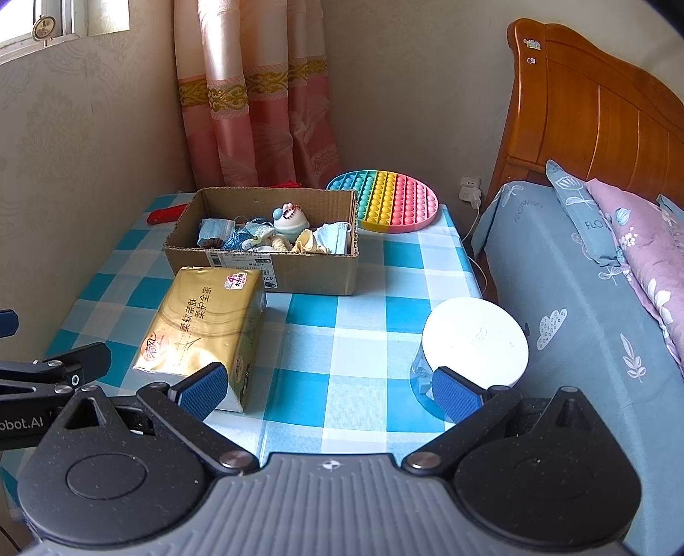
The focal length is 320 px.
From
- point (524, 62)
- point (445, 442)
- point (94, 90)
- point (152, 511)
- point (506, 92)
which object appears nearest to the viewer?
point (152, 511)

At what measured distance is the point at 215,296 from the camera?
11.54 inches

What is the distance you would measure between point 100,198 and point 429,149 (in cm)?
110.6

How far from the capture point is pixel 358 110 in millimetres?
1022

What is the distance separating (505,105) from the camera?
90.4 cm

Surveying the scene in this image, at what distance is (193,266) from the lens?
0.35 m

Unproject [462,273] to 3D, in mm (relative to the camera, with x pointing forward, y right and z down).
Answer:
(417, 181, -29)

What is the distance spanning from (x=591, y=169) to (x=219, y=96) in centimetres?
123.7

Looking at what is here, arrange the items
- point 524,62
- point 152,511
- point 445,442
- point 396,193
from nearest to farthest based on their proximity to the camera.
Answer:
point 152,511, point 445,442, point 396,193, point 524,62

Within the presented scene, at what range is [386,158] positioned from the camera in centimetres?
115.1

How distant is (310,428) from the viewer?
268mm

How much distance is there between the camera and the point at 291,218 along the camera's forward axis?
410mm

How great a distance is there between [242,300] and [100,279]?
295mm

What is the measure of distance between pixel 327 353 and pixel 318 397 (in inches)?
2.03

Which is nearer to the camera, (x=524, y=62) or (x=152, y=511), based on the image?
(x=152, y=511)

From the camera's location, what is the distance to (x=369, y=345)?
0.33 m

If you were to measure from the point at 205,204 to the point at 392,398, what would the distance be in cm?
37.2

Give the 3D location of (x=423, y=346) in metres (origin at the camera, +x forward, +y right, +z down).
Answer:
(0.259, 0.076, 0.044)

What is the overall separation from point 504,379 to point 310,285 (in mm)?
234

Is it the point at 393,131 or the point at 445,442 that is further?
the point at 393,131

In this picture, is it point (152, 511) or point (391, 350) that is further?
point (391, 350)

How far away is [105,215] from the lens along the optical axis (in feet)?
1.37

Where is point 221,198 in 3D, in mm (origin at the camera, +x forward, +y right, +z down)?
(433, -162, -140)
